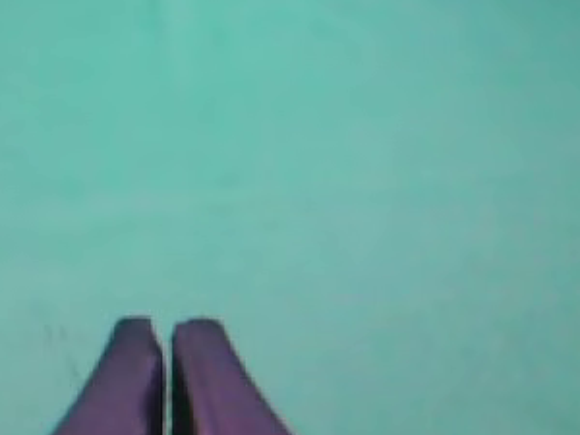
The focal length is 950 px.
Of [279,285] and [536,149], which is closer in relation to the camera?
[279,285]

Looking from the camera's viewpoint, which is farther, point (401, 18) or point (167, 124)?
point (401, 18)

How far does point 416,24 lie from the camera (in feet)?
1.603

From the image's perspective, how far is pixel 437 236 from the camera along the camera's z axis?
36.7 centimetres

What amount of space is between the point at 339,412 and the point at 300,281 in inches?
2.37

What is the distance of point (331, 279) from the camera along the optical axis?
1.172ft

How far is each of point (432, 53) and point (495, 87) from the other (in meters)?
0.043

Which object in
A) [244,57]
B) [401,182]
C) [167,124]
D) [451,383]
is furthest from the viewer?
[244,57]

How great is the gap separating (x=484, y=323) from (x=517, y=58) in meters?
0.167

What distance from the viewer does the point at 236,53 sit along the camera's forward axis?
19.33 inches

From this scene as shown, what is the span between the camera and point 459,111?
1.401 ft

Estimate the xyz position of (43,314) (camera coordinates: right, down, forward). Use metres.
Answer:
(-0.094, 0.037, 0.361)

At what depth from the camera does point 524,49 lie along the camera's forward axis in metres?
0.458

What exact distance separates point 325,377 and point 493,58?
202 mm

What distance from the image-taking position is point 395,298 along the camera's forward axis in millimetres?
346

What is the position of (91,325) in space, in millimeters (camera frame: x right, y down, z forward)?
(-74, 40, 354)

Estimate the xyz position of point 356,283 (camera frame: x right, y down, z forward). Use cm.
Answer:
(2.4, 2.3, 35.4)

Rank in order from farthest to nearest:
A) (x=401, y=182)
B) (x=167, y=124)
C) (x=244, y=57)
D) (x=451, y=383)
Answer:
(x=244, y=57)
(x=167, y=124)
(x=401, y=182)
(x=451, y=383)

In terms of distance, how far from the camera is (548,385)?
1.020 ft

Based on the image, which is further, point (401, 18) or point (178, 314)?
point (401, 18)

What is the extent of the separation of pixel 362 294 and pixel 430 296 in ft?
0.076

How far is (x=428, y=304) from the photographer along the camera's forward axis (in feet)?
1.121

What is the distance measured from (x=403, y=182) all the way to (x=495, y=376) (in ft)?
0.335
